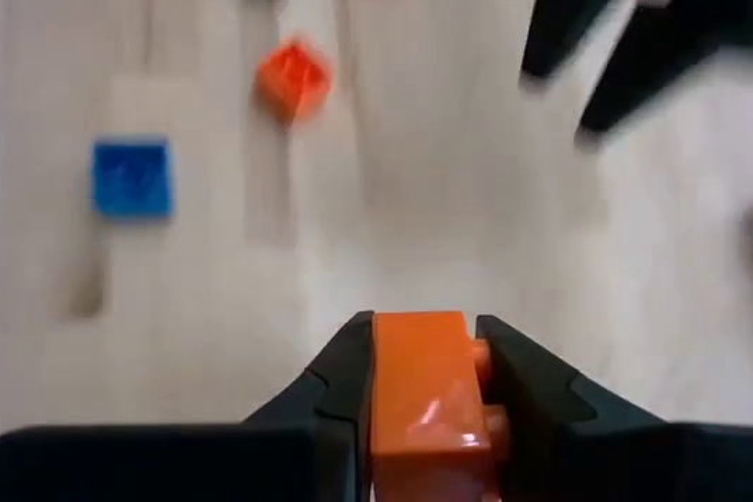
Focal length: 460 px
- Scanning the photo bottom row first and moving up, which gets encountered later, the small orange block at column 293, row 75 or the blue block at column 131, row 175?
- the small orange block
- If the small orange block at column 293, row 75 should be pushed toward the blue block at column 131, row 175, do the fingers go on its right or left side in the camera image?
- right
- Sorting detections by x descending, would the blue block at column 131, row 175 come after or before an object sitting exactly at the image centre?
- after
